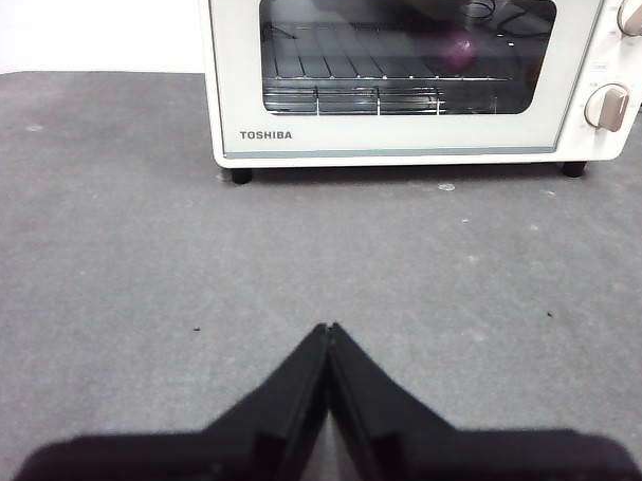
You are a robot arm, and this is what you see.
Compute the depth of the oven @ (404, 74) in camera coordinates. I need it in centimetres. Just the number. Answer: 37.9
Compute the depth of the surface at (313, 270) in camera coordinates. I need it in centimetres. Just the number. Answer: 33.5
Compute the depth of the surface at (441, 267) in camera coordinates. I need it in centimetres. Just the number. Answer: 34.1
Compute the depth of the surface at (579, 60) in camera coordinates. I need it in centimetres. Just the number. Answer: 38.4
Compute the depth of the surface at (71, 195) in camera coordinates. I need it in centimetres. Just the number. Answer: 40.8
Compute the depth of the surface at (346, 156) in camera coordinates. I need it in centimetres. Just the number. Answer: 40.0
